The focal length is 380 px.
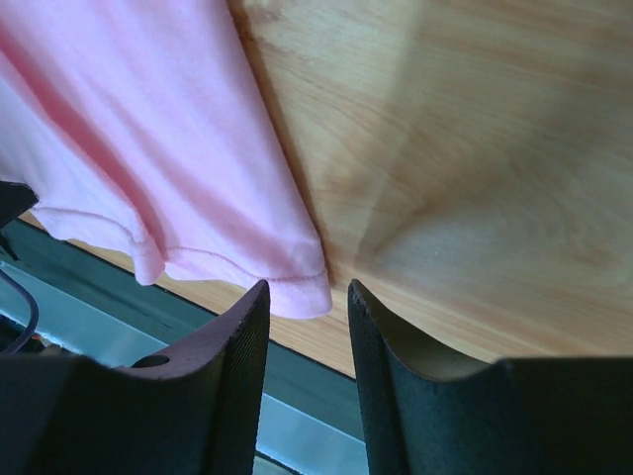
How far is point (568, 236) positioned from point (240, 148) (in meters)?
0.098

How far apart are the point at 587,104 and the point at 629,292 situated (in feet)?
0.206

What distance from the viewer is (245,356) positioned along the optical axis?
0.092m

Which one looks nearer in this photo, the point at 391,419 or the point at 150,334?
the point at 391,419

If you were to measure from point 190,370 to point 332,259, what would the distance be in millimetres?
99

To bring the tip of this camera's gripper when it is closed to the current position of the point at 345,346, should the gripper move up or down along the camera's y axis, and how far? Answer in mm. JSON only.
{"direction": "down", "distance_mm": 43}

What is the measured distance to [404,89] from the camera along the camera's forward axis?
3.62 inches

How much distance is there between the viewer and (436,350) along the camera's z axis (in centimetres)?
8.0

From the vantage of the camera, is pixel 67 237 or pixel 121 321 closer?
pixel 67 237

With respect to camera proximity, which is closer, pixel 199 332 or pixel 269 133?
pixel 199 332

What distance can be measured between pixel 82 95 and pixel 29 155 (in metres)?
0.081

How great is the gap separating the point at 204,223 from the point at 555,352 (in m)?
0.145

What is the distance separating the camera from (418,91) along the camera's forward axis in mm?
91

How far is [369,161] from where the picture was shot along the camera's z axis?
4.43 inches

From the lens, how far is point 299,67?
99 mm

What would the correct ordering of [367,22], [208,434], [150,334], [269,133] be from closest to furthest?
[208,434] → [367,22] → [269,133] → [150,334]

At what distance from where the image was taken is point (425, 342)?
0.086m

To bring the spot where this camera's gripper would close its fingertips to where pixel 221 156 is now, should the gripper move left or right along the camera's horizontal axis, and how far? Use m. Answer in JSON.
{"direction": "left", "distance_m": 0.029}

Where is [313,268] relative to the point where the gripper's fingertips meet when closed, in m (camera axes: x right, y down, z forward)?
(0.001, -0.007, 0.005)

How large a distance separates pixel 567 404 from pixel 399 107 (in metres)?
0.079

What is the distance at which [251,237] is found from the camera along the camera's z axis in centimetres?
15.2

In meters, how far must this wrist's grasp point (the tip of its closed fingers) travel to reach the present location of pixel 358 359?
0.039

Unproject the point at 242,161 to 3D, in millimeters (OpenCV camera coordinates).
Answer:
(-22, -24, 124)

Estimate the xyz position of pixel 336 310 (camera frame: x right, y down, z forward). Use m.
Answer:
(0.012, 0.037, 0.189)

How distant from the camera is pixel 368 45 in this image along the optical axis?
0.287ft

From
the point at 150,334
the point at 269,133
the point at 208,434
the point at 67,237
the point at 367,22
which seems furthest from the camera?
the point at 150,334

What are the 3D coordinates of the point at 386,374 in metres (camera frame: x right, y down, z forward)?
(0.015, 0.027, 0.076)
